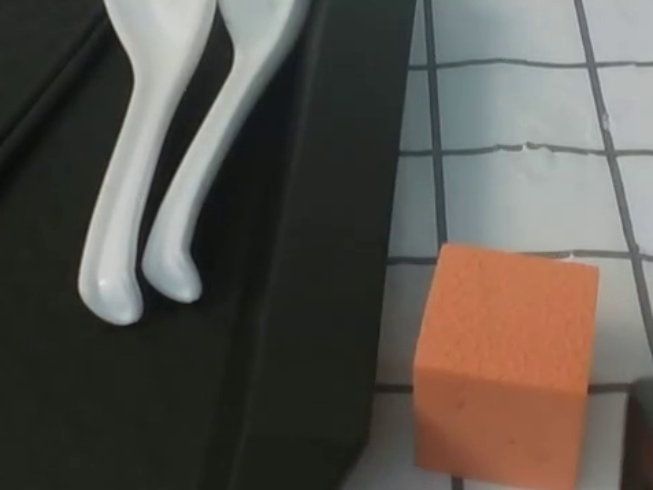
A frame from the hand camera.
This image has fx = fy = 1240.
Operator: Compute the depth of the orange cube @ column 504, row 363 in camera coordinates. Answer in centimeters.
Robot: It's about 27.2cm away.
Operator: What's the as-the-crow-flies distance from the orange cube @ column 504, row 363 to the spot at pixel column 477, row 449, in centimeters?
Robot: Best guess: 2.8cm.
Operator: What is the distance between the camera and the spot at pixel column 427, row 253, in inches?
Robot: Depth: 13.9in.
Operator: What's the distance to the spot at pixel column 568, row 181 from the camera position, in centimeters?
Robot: Close to 37.6cm.
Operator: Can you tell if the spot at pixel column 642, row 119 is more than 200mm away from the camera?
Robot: yep
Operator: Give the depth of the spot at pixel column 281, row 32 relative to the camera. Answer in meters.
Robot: Somewhere near 0.370m.
